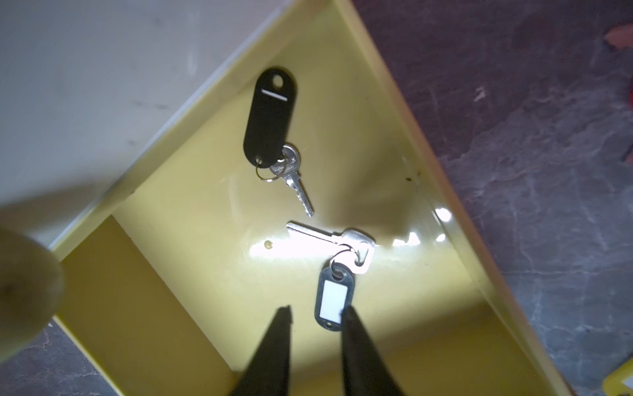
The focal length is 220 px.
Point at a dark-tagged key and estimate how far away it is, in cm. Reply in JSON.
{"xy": [275, 91], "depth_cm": 11.6}
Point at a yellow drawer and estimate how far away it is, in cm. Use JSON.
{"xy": [185, 268], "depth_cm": 16.6}
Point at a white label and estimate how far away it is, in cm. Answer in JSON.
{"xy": [335, 292], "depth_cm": 14.6}
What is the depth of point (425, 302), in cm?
13.5
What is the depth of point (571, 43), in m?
0.09
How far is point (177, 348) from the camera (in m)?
0.16
